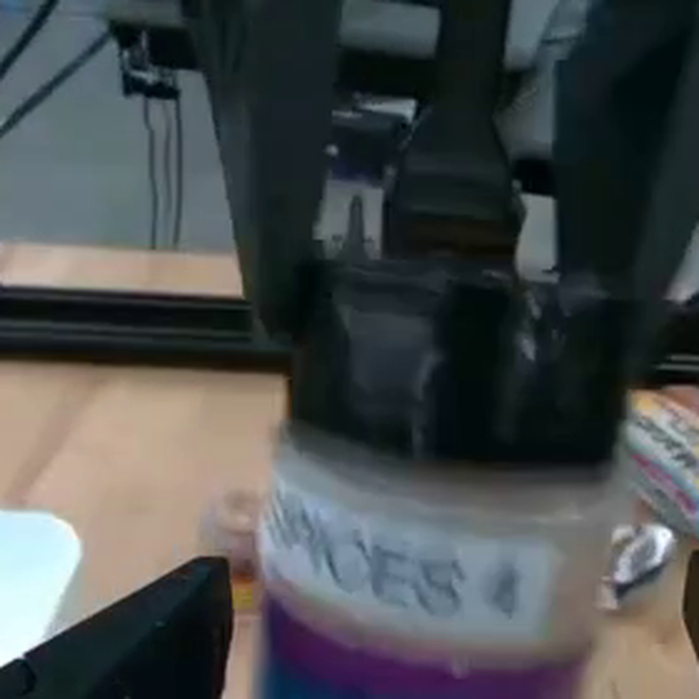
open gripper how much for the black lid (metres)? -> 0.021
Estimate the actual length of the black lid. [metres] -> 0.039
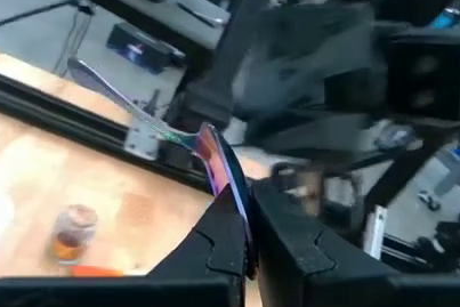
open gripper how much for the small jar (metres)? -> 0.037
Estimate the actual length of the small jar. [metres] -> 0.066
